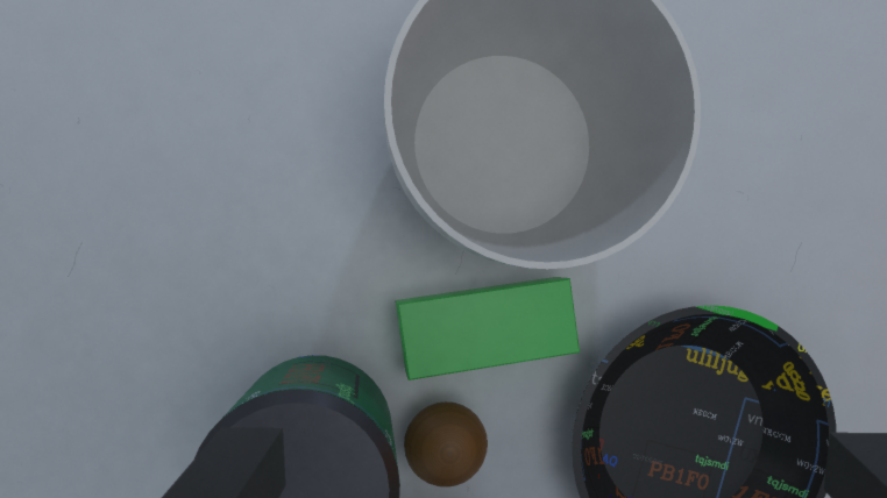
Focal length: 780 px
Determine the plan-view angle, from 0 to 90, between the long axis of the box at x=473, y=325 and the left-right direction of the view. Approximately 8 degrees.
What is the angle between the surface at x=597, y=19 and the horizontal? Approximately 84 degrees.
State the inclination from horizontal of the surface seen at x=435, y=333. Approximately 0 degrees.
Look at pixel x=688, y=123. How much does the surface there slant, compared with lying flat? Approximately 89 degrees.
